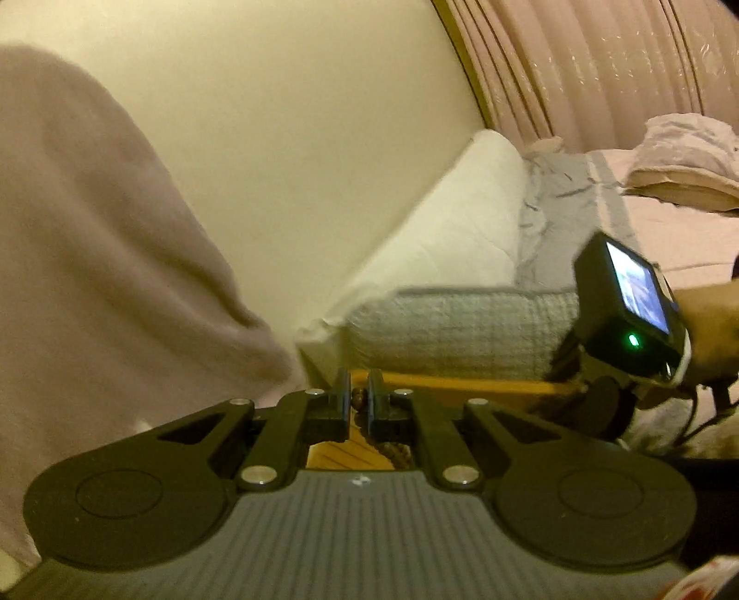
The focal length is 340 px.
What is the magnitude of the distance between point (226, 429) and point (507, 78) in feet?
7.56

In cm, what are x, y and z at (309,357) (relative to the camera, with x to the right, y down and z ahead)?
(-7.9, 10.3, 52.4)

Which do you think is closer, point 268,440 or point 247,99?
point 268,440

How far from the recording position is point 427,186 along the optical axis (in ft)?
3.27

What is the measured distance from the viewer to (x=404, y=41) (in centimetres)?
107.7

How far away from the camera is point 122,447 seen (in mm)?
58

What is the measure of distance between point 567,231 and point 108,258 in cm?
99.4

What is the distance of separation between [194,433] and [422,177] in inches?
39.56

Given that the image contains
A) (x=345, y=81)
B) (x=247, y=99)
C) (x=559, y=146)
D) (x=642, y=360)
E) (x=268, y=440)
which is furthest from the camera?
(x=559, y=146)

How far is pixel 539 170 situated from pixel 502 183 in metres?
0.49

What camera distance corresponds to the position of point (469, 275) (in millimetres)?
560

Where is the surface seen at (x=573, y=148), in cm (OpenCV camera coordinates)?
(133.2, -89.3, 171.2)

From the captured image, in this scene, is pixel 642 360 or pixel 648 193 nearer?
pixel 642 360

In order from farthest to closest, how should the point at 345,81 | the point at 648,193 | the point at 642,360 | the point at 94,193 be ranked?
the point at 648,193, the point at 345,81, the point at 94,193, the point at 642,360

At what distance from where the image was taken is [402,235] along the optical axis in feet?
2.17

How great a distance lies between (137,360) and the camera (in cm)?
27.8

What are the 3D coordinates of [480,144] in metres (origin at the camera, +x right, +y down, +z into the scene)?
(0.500, -0.618, 1.286)

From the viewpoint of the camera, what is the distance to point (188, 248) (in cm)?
33.1

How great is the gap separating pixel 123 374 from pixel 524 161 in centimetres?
185.3

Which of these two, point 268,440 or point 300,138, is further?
point 300,138

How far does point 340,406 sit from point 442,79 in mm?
1700

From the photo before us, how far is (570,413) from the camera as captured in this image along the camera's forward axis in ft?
0.68

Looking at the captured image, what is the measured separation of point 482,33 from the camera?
157.3 cm
